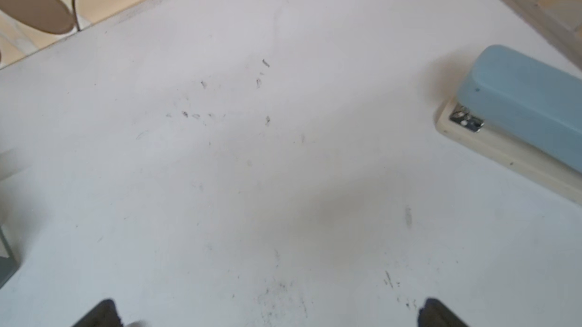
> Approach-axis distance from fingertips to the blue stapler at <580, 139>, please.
approximately 99 millimetres
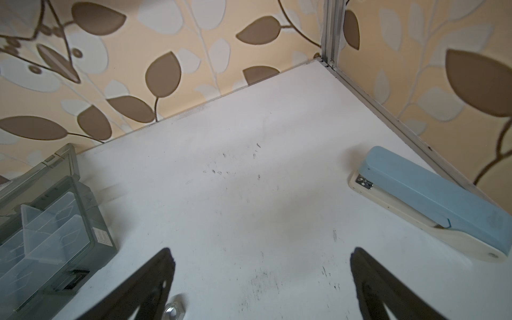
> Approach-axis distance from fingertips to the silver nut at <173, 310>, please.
approximately 60 millimetres
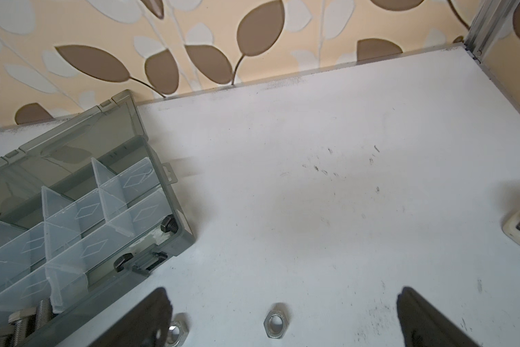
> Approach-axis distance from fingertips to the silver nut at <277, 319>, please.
approximately 102 millimetres
